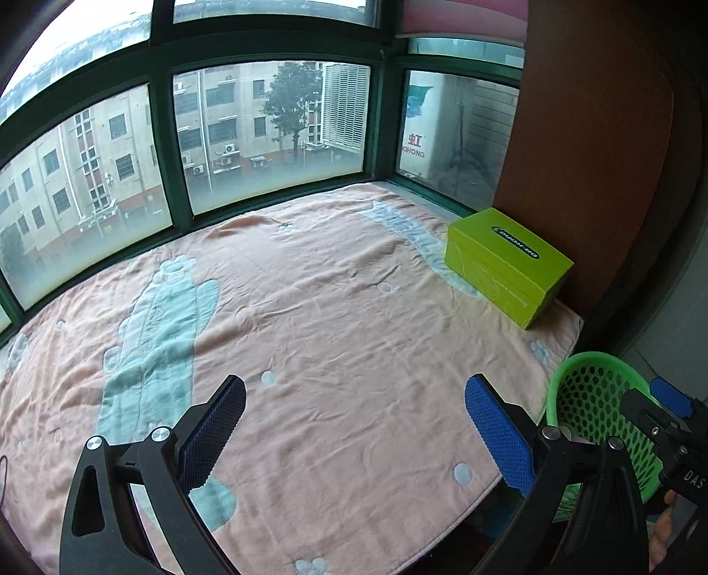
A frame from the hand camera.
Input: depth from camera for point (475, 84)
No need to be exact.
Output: Depth: 0.79 m.
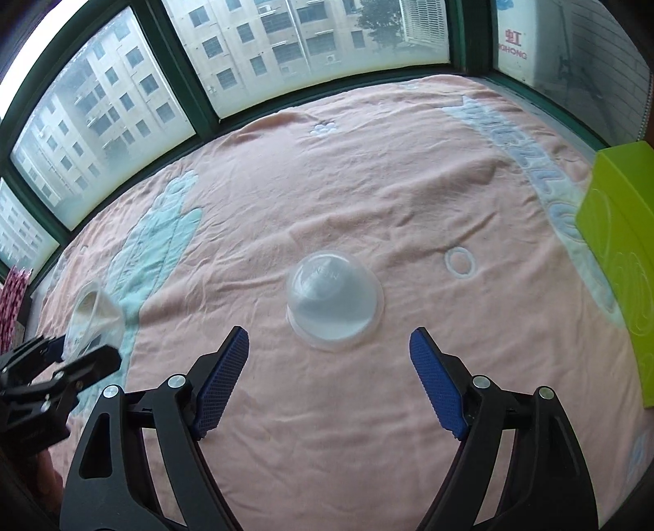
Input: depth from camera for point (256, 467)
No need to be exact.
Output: Depth: 0.12 m.
